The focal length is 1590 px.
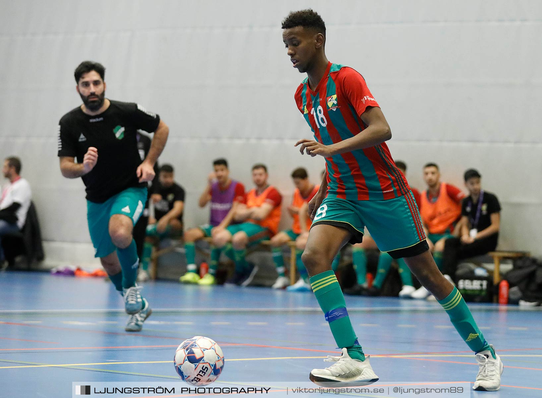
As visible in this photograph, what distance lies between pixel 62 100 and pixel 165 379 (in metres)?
24.6

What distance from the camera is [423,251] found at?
8.71 metres

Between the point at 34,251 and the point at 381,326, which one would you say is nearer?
the point at 381,326

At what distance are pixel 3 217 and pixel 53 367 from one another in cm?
2092

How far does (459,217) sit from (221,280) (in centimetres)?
531

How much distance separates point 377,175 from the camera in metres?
8.81

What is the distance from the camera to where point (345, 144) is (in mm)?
8195

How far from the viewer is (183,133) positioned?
30125 mm

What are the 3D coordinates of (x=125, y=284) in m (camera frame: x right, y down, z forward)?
(-1.23, 0.72, 13.37)

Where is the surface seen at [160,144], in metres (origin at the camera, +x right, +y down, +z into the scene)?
(-0.97, -0.48, 13.90)

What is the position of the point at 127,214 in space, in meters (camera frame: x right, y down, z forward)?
(-1.18, 0.12, 13.07)

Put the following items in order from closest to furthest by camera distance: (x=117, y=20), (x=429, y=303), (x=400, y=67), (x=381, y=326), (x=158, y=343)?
(x=158, y=343)
(x=381, y=326)
(x=429, y=303)
(x=400, y=67)
(x=117, y=20)

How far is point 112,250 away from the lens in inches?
535

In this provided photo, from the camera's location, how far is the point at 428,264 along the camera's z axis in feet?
28.6

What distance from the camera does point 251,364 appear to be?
31.6 feet

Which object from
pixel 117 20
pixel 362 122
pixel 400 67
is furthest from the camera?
pixel 117 20

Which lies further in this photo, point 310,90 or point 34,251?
point 34,251

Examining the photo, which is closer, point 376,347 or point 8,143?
point 376,347

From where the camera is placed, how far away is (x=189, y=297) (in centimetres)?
2162

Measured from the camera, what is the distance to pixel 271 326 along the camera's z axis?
14930mm

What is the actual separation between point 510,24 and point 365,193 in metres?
16.6

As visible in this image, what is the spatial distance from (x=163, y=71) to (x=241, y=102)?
215 centimetres

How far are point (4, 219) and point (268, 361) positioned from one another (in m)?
20.2
